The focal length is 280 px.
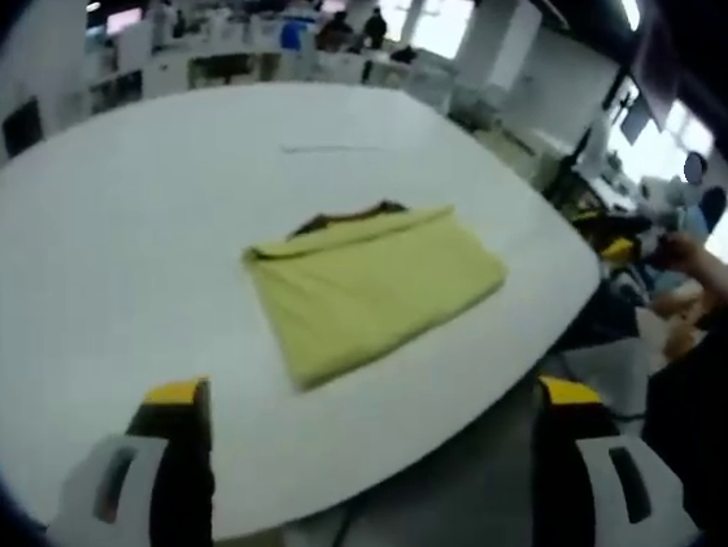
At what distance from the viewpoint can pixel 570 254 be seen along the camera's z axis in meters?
0.563

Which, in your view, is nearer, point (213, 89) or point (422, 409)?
point (422, 409)

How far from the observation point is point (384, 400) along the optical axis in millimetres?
264

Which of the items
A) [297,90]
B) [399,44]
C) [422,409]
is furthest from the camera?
[399,44]

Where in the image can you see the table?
(113, 237)

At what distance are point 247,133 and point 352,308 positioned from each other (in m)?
0.499

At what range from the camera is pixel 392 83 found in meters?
2.058

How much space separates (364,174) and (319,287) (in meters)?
0.292

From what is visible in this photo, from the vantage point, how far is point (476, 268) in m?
0.426

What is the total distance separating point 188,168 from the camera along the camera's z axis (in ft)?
1.381

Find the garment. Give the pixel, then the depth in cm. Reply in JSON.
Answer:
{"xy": [370, 287], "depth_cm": 35.1}

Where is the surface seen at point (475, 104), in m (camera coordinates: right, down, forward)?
(1.407, -2.136, 2.817)

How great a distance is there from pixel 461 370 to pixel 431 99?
253.6cm

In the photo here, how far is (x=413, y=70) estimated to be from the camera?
77.97 inches

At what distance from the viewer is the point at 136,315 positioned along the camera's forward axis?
0.789 ft

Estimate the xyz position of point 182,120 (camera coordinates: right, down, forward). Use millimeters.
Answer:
(-498, -412, 543)

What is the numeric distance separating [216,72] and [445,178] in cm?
307.2

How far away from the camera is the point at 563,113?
3155 mm

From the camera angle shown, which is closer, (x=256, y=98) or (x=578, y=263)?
(x=578, y=263)
